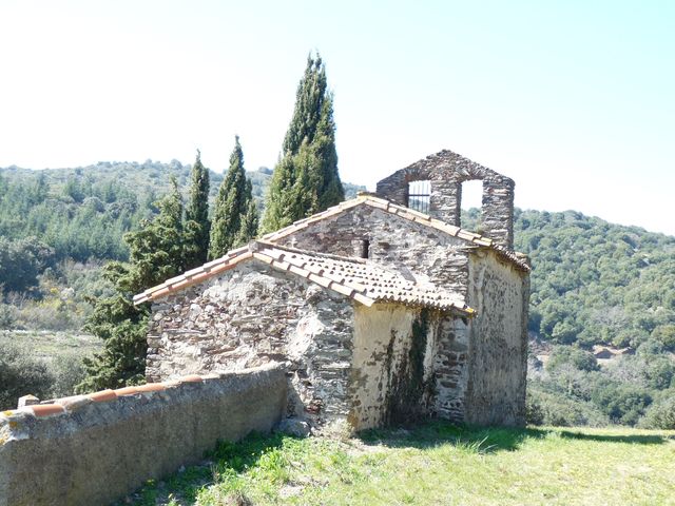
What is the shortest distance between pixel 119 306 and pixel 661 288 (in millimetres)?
48863

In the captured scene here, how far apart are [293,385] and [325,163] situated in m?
14.8

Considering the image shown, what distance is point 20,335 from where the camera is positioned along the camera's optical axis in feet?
134

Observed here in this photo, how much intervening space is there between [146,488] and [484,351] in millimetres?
10053

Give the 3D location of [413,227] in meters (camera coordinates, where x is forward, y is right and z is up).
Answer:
(13.79, 1.55, 0.52)

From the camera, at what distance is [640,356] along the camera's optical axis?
49844 millimetres

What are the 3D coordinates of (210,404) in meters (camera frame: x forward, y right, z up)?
(7.82, -1.46, -1.74)

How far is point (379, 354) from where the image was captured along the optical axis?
1085 cm

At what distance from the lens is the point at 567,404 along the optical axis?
39.5 meters

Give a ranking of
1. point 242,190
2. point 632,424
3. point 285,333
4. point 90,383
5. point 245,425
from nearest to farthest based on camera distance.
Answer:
point 245,425 < point 285,333 < point 90,383 < point 242,190 < point 632,424

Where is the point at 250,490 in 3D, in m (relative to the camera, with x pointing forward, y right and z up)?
(6.71, -0.86, -2.35)

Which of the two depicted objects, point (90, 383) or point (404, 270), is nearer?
point (404, 270)

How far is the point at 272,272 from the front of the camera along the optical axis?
34.6 ft

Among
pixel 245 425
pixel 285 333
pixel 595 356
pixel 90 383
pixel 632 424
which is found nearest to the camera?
pixel 245 425

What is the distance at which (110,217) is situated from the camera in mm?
74188

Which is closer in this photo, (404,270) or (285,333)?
(285,333)

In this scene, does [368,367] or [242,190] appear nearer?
[368,367]

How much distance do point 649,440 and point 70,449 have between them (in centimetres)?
1258

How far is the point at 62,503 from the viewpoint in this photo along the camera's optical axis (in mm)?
5301

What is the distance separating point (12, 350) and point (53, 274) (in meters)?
41.8

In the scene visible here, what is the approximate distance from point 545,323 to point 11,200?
57453 millimetres

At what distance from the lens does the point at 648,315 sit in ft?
173

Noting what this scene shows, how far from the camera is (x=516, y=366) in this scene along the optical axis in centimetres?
1847
